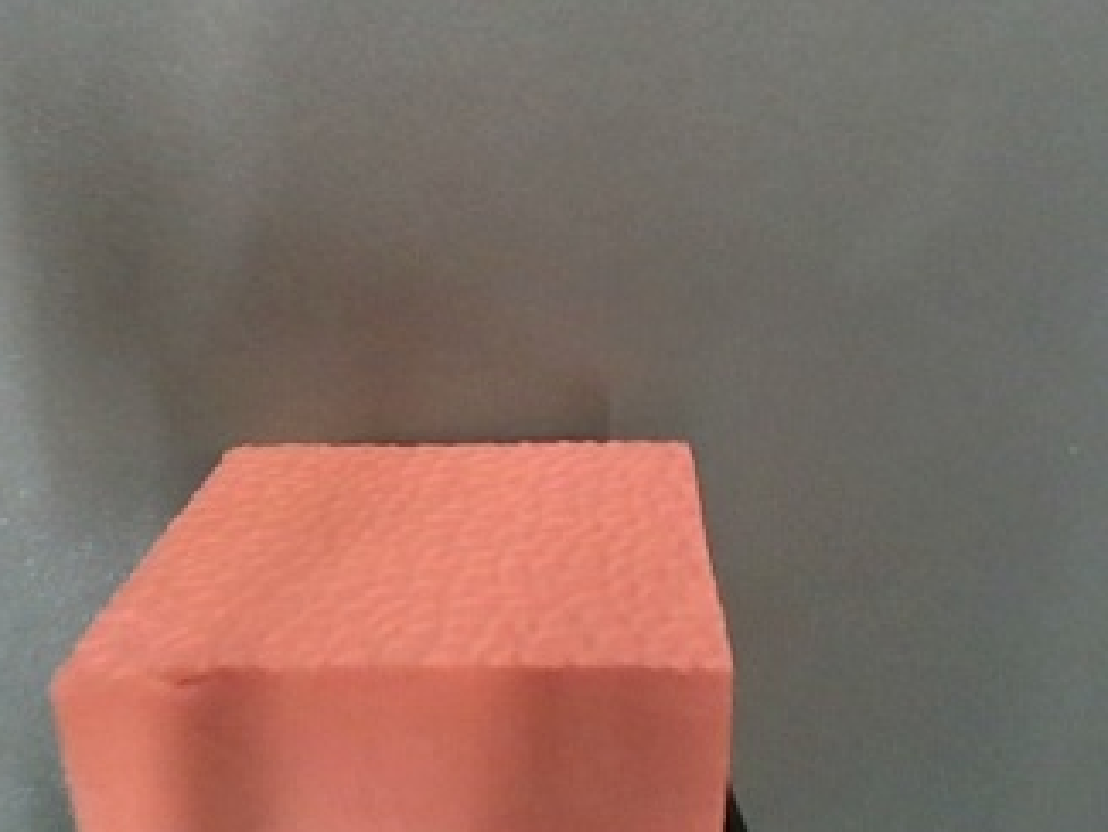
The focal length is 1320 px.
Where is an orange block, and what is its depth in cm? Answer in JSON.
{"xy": [390, 714], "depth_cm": 11.1}
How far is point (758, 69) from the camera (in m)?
0.162
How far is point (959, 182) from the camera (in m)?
0.168
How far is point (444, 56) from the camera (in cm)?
15.8
